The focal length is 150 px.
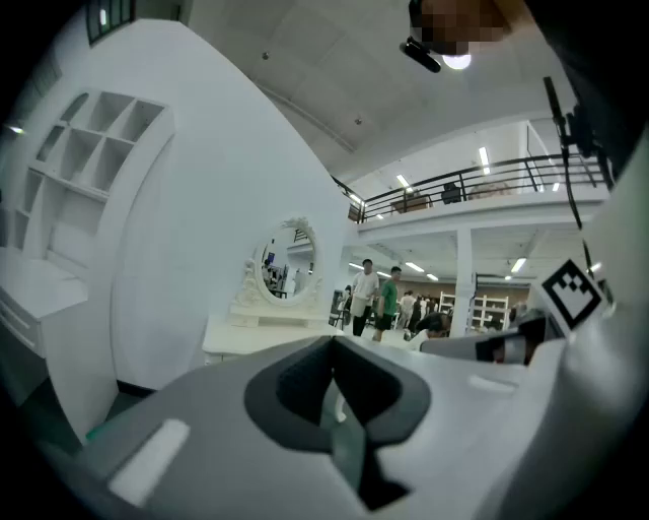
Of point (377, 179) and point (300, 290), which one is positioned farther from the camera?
point (377, 179)

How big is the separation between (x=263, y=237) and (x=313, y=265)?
47.3 cm

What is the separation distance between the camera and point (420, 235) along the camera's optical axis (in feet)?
8.423

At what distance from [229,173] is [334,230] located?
38.33 inches

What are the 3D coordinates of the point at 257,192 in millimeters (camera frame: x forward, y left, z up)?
(990, 502, 493)

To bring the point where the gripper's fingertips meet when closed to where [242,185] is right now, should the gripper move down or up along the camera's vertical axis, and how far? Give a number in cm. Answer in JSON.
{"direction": "up", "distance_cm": 58.3}

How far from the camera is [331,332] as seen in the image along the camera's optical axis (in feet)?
3.656

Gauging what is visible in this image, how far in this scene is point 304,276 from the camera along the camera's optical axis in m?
1.287

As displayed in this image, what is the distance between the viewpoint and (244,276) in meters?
0.950

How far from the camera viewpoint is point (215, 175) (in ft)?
2.661

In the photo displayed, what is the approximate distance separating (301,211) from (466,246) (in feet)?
7.887

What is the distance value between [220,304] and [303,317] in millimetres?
583

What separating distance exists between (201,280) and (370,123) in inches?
192.53

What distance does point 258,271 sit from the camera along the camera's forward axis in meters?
0.987

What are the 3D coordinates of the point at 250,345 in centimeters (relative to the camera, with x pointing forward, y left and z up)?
(62.3, 35.7, -39.8)

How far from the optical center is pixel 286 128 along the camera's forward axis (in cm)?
112.1

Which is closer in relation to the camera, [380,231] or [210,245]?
[210,245]

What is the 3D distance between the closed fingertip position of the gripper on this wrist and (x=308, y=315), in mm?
1119

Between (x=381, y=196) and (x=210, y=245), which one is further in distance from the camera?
(x=381, y=196)

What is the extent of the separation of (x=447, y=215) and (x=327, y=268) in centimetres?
229.7

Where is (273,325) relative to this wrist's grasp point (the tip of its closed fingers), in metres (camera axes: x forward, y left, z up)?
(0.865, 0.377, -0.389)

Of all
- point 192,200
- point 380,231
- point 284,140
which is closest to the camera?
point 192,200

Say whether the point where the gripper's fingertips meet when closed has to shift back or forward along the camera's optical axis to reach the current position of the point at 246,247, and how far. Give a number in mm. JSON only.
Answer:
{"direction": "forward", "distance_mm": 848}

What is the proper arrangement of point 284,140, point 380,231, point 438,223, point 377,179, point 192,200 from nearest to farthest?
1. point 192,200
2. point 284,140
3. point 438,223
4. point 380,231
5. point 377,179

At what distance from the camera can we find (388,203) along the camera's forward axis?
3.424 metres

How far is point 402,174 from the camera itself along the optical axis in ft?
13.367

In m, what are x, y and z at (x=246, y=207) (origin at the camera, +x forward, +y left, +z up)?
(0.953, 0.552, 0.368)
